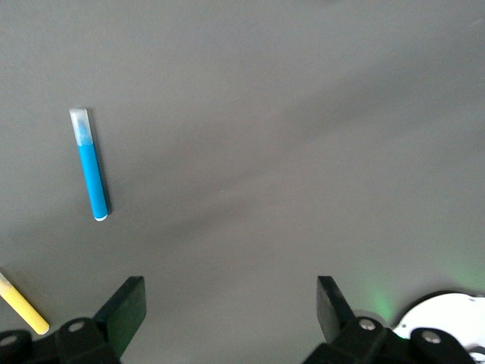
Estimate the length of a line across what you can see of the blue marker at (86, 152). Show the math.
Actual span ≈ 12.8 cm
Edge pixels: (77, 109), (101, 220)
Span in the image = √((101 - 77)² + (220 - 109)²) = 114 px
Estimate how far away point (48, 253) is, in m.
0.38
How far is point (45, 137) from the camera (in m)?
0.30
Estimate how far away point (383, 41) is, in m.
0.29
